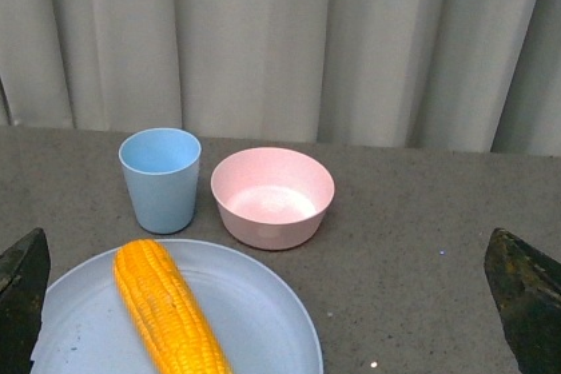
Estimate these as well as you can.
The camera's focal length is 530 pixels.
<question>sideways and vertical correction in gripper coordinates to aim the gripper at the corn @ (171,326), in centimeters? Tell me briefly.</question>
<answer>Move 3.8 cm to the left and 24.0 cm down.</answer>
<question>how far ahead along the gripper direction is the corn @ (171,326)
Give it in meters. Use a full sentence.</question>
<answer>The corn @ (171,326) lies ahead of the gripper tips, along the gripper axis, by 0.174 m.</answer>
